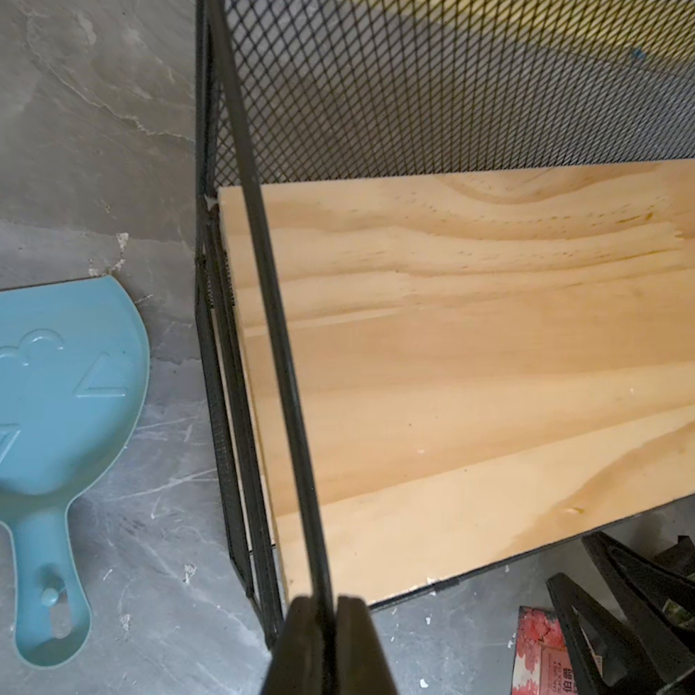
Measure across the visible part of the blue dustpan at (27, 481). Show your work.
True span ≈ 20.4 cm
Opposite edges: (0, 291), (53, 665)
Span in the image = √((53 - 0)² + (665 - 291)²) = 378 px
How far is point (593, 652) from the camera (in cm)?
28.1
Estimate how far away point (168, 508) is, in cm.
30.5
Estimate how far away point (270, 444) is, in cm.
16.6
